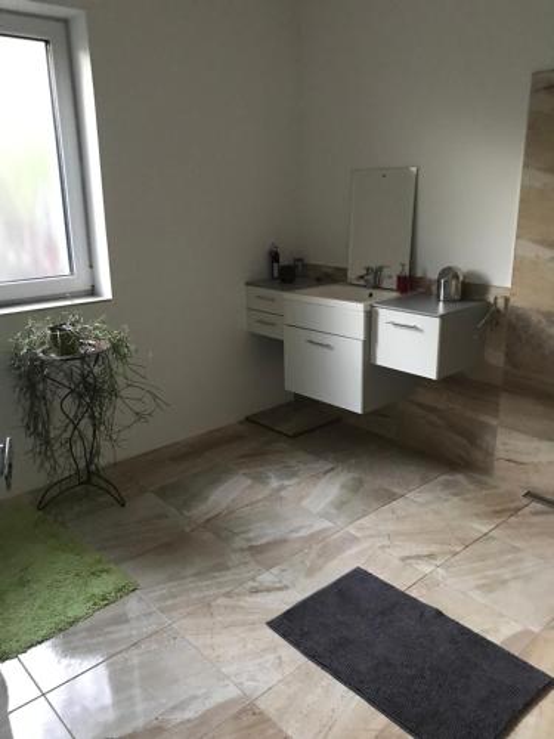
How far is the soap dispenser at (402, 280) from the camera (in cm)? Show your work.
Endpoints: (403, 262), (401, 294)
Real size ≈ 17.0 cm
Size in pixels = √((403 - 401)² + (294 - 262)²) = 32 px
Focal length ≈ 600 px
Depth = focal length · real size / size in pixels = 600 · 17.0 / 32 = 318.8 cm
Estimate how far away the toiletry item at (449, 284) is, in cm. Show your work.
Endpoints: (449, 266), (449, 302)
Real size ≈ 17.5 cm
Size in pixels = 302 - 266 = 36 px
Depth = focal length · real size / size in pixels = 600 · 17.5 / 36 = 291.7 cm
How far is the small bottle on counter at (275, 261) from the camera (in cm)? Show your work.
Endpoints: (274, 243), (274, 279)
Real size ≈ 22.0 cm
Size in pixels = 279 - 243 = 36 px
Depth = focal length · real size / size in pixels = 600 · 22.0 / 36 = 366.7 cm
